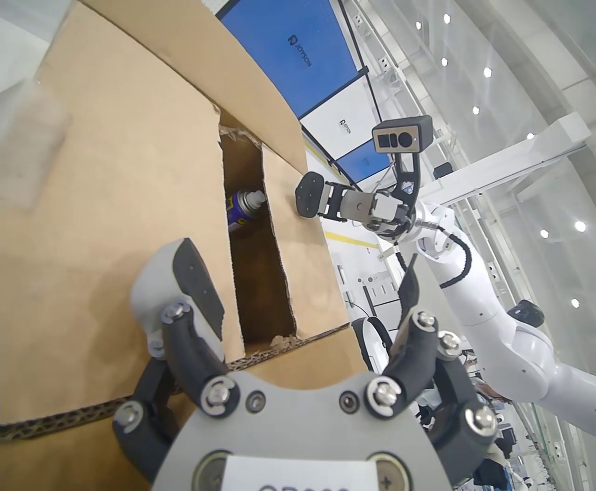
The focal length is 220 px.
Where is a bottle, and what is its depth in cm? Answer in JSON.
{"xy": [243, 205], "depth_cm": 29.0}
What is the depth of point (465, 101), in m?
6.34
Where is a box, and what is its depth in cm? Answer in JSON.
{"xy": [135, 102], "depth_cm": 14.0}
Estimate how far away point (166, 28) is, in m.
0.17
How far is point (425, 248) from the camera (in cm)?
36.5
